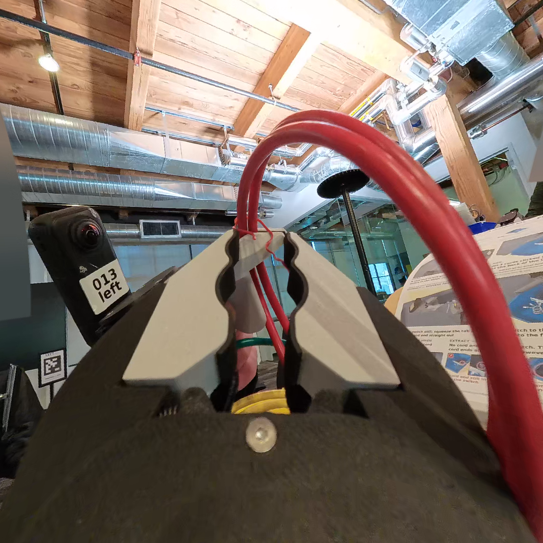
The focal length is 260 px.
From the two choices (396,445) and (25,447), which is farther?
(25,447)

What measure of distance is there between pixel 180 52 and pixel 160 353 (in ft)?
10.023

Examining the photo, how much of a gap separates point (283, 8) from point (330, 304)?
7.367 ft

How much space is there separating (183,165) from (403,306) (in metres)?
2.960

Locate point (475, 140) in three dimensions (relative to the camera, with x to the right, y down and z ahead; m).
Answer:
(2.562, -1.683, 3.283)

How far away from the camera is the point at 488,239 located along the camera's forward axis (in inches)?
20.42

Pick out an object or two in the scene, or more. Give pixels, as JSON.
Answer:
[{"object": "green cord", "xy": [252, 343]}]

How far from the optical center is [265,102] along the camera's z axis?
2359 millimetres

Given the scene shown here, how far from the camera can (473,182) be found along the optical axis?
7.355 ft

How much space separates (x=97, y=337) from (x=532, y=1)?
434.6cm

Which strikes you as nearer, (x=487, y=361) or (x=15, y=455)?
(x=487, y=361)

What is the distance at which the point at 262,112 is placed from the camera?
2.709 m

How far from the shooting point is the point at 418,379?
67mm

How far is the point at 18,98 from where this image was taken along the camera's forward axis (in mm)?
2292

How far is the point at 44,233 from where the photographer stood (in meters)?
0.162

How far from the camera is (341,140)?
0.065 m

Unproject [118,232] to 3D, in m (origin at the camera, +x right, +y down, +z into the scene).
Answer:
(-2.581, -0.670, 4.130)

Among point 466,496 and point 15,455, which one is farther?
point 15,455
